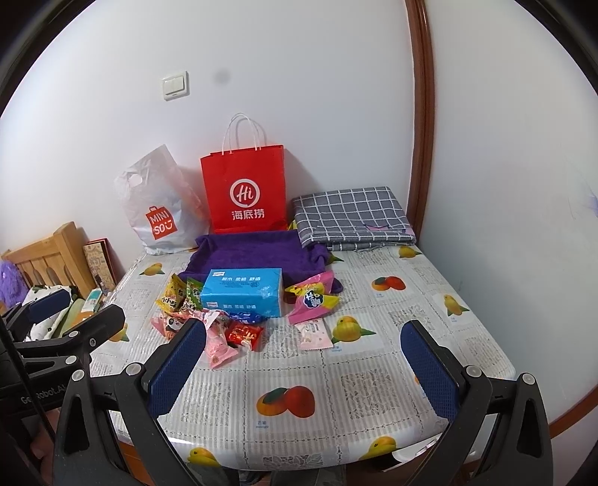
**Question:** Determine the distance from the spot at (x=254, y=253) to the spot at (x=292, y=162). Answer in cm. Format: JSON
**Answer:** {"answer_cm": 31.0}

**Question:** What is the depth value of the spot at (x=254, y=253)? Answer in cm. Format: JSON
**Answer:** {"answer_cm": 61.6}

**Question:** camera to the spot at (x=326, y=338) distance pls
Answer in cm. Format: JSON
**Answer:** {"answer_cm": 37.2}

**Question:** Please give distance of the spot at (x=428, y=364) from the spot at (x=233, y=242). Answer in cm. Format: JSON
**Answer:** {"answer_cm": 63.7}

**Question:** Camera-to-spot at (x=144, y=124) range? Answer in cm. Format: JSON
**Answer:** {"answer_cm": 52.6}

**Question:** which is deeper the spot at (x=265, y=415) or the spot at (x=233, y=242)
Format: JSON
**Answer:** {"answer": "spot at (x=233, y=242)"}

